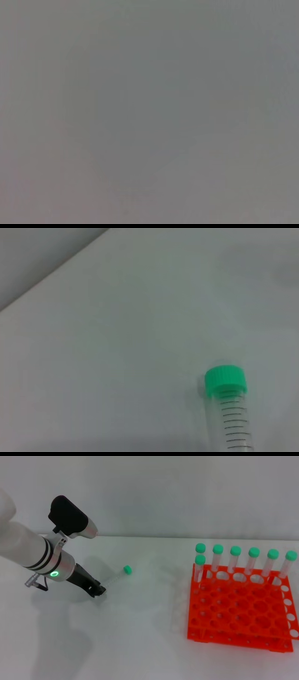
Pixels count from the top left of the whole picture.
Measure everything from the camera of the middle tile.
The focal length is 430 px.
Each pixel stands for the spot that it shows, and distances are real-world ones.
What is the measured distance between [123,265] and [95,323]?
1.87 inches

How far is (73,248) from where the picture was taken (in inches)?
11.69

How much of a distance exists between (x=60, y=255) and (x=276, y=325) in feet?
0.490

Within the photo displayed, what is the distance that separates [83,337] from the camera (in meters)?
0.256

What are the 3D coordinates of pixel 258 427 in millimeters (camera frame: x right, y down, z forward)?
(56, 45, 220)

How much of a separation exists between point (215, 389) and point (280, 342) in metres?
0.055

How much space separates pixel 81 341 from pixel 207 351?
7.4 centimetres

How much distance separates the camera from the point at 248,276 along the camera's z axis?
0.878 feet

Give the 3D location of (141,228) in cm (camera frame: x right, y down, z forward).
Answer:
(-0.5, -7.7, 29.5)

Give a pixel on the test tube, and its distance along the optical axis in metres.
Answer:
(231, 434), 0.216 metres

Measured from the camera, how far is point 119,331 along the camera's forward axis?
0.839 feet

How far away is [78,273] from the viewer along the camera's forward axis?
28.1 cm

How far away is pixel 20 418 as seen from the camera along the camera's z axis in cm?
23.4

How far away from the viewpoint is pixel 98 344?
0.253 m

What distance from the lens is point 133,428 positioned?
0.225 metres
